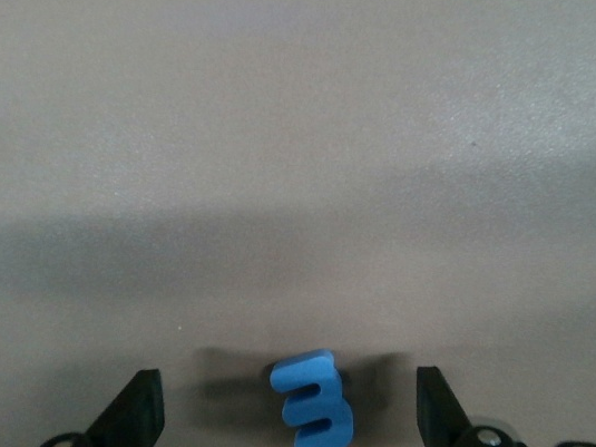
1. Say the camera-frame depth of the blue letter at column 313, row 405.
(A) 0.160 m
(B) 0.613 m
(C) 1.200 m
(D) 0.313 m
(A) 0.160 m
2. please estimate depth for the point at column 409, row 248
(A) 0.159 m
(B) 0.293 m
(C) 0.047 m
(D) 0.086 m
(A) 0.159 m
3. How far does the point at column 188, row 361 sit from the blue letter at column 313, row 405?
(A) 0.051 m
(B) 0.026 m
(A) 0.051 m
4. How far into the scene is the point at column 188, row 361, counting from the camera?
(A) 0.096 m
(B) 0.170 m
(B) 0.170 m
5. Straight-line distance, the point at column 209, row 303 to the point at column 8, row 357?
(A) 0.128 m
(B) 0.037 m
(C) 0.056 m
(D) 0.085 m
(D) 0.085 m
